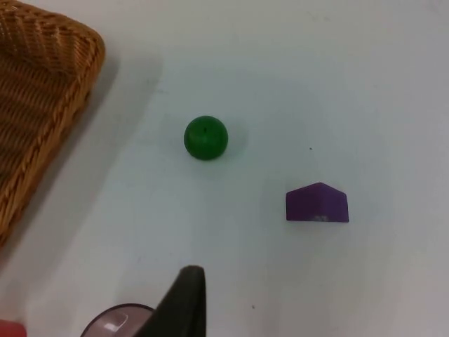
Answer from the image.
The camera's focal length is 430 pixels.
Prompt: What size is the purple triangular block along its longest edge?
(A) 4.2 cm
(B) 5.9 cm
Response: (B) 5.9 cm

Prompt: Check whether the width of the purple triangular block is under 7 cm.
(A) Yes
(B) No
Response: (A) Yes

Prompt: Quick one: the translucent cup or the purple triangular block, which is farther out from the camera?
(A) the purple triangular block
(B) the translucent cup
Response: (A) the purple triangular block

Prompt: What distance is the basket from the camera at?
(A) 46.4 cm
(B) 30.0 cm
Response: (A) 46.4 cm

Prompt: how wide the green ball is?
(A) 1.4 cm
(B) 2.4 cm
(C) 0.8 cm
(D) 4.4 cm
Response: (D) 4.4 cm

